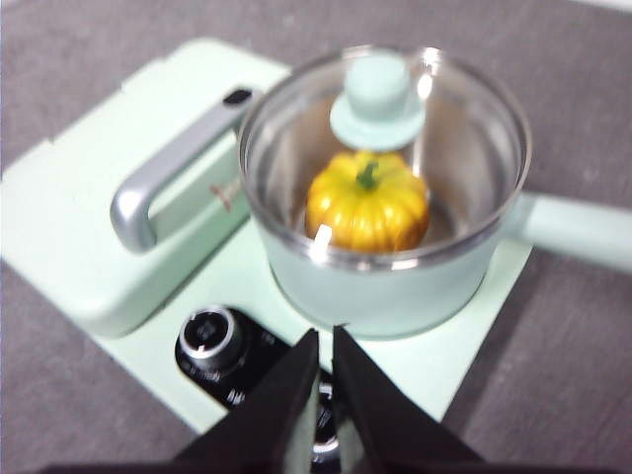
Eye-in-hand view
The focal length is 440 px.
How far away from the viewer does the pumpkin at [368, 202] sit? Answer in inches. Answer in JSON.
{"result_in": 10.7}
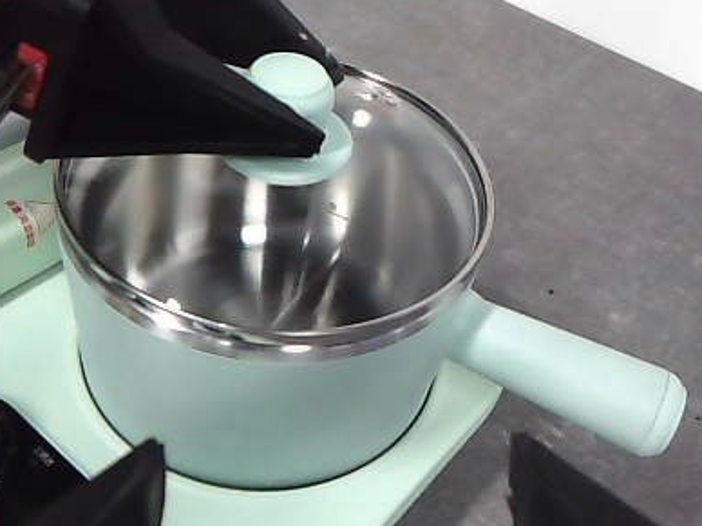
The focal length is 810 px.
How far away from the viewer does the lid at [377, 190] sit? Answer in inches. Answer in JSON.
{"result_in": 12.8}
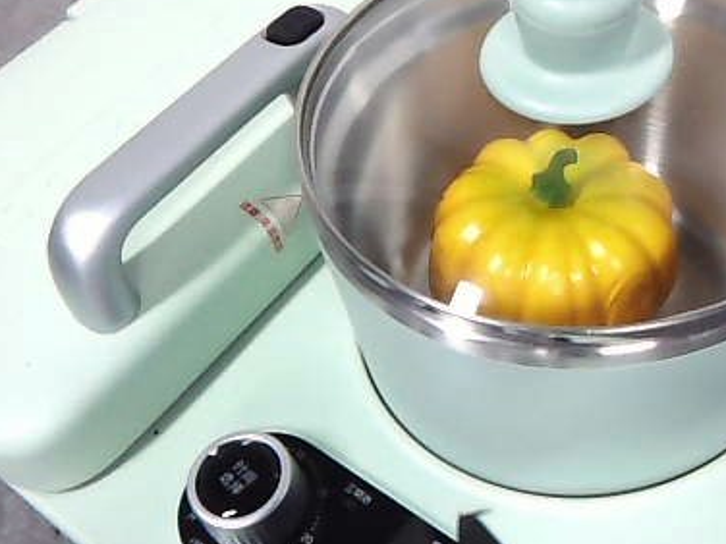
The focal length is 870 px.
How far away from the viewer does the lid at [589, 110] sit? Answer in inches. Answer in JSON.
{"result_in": 8.5}
